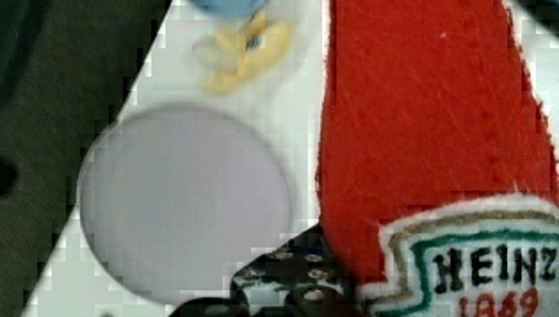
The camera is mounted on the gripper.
Which is nearest the camera out of pixel <308, 216> and the Ketchup seen at <435, 113>?
=> The Ketchup seen at <435, 113>.
How far from the camera would you say pixel <312, 18> is?
=> ~59.4 centimeters.
Pixel <307, 175> or pixel <417, 100>: which one is farther away from the camera?
=> Pixel <307, 175>.
From the camera's point of view, which is nearer: pixel <445, 184> or pixel <550, 47>?
=> Pixel <445, 184>.
Would pixel <534, 57> be more than 30 centimeters from the camera in this shot?
=> Yes.
Not the pixel distance, the real one: how far is pixel <445, 184> from the Ketchup seen at <435, 113>?
=> ~2.1 centimeters.
